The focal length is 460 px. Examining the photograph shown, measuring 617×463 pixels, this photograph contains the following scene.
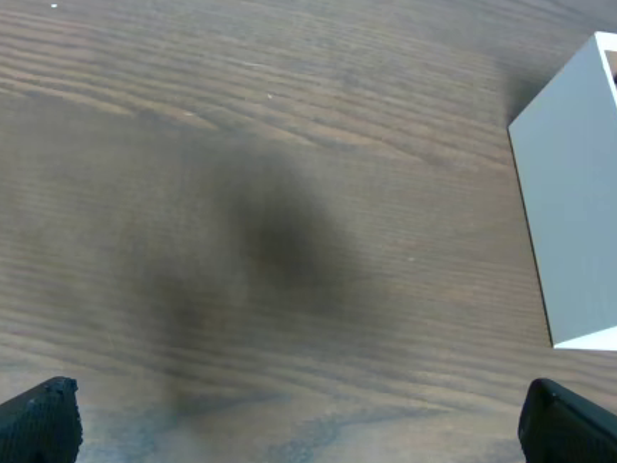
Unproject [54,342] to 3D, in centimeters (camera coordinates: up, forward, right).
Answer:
(-6.4, 26.0, -14.7)

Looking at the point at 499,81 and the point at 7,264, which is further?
the point at 499,81

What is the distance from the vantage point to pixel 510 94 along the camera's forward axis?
0.414 m

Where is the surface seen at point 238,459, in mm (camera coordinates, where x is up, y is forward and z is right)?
(-127, 254, -39)

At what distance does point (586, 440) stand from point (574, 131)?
0.293 m

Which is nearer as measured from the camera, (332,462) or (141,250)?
(332,462)

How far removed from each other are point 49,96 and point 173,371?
21.8 cm

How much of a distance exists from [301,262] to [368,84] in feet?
0.563

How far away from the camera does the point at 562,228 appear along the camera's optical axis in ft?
1.046

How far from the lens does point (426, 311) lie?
0.313m

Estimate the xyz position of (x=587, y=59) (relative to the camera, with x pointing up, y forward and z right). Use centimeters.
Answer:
(11.2, 30.6, 18.1)

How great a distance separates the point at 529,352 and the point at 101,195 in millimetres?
305

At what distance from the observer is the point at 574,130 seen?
12.30 inches

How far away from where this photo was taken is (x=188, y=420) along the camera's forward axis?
0.843 ft

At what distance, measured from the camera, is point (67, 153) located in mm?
312

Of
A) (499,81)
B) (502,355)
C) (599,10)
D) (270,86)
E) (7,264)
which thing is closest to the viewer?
(7,264)

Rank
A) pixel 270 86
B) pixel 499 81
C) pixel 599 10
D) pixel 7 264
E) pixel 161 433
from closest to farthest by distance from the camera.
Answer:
pixel 161 433 → pixel 7 264 → pixel 270 86 → pixel 499 81 → pixel 599 10

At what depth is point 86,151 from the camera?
314 millimetres

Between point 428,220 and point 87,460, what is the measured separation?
0.265 meters

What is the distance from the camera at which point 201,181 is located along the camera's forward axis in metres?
0.322

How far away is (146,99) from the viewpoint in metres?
0.342

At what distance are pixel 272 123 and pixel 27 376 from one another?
0.233 meters

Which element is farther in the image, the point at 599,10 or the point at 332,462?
the point at 599,10
